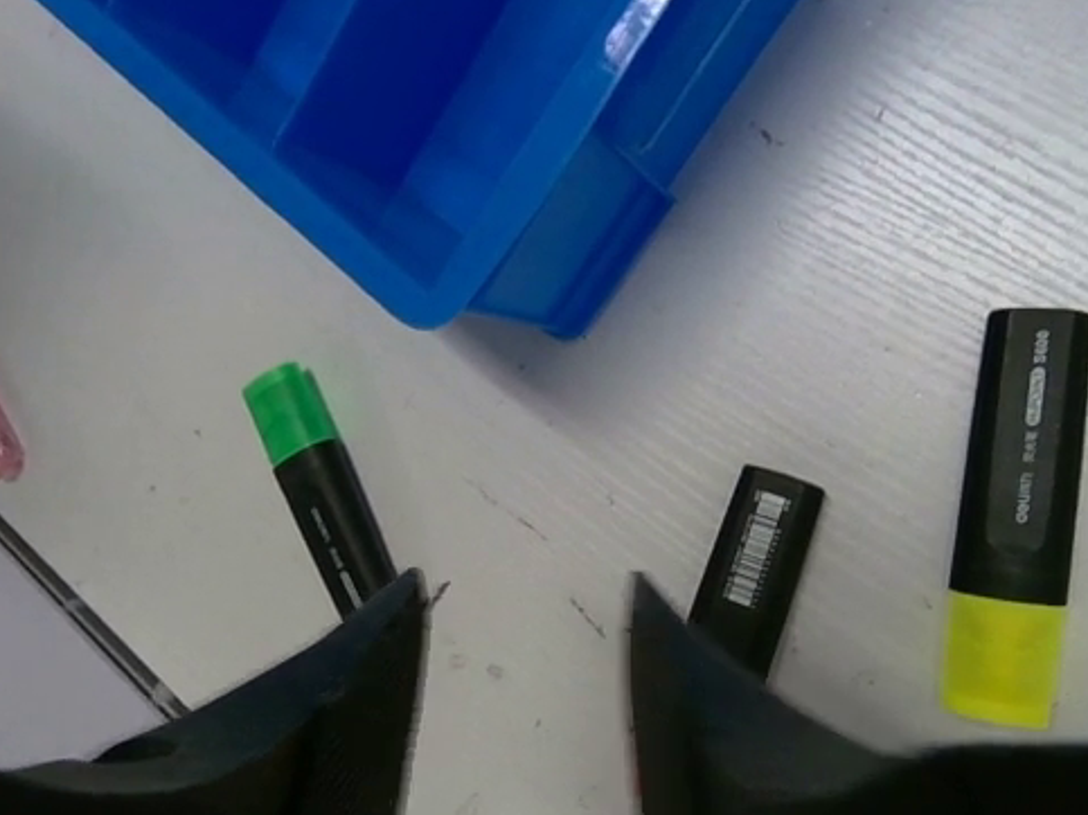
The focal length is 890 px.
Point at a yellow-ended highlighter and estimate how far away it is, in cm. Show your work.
Location: (1028, 422)
Opposite edges: (994, 722), (1039, 310)
Size in the image = √((1039 - 994)² + (722 - 310)²) = 414 px
Physical size ≈ 10.4 cm
Distance from the camera = focal length × physical size / size in the image = 890 × 10.4 / 414 = 22.4 cm
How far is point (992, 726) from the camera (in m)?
0.24
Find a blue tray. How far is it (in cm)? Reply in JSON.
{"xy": [474, 118], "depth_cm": 28.3}
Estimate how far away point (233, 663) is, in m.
0.35
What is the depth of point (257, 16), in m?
0.31
